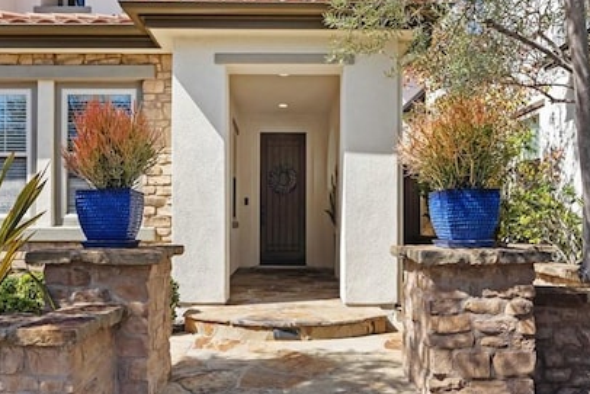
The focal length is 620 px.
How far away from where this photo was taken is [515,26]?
569 cm

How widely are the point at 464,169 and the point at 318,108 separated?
21.1 ft

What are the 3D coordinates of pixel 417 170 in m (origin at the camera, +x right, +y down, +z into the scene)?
(0.88, -0.19, 4.40)

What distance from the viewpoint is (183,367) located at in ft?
17.2

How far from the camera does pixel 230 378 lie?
4918 mm

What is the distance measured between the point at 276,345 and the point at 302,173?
18.0ft

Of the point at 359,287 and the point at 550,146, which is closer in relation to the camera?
the point at 359,287

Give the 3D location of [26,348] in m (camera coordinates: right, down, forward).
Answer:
(-1.47, 0.82, 3.45)

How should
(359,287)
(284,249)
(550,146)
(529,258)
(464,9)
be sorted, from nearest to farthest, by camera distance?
(529,258), (464,9), (359,287), (550,146), (284,249)

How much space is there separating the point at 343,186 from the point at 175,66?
7.98ft

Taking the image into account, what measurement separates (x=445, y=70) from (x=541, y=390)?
116 inches

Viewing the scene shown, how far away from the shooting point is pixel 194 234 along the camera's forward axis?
7.22m

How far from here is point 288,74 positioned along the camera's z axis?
7721 mm

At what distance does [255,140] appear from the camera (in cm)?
1104

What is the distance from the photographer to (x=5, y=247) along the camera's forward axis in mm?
4281

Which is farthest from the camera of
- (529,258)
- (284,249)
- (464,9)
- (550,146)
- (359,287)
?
(284,249)

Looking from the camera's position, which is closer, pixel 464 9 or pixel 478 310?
pixel 478 310

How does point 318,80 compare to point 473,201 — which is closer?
point 473,201

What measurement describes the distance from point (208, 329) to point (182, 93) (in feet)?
8.87

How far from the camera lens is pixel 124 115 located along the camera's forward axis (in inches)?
170

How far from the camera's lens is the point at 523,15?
223 inches

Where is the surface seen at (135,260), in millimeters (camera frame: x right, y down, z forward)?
(-1054, 420, 4131)

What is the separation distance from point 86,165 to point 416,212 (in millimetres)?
7222
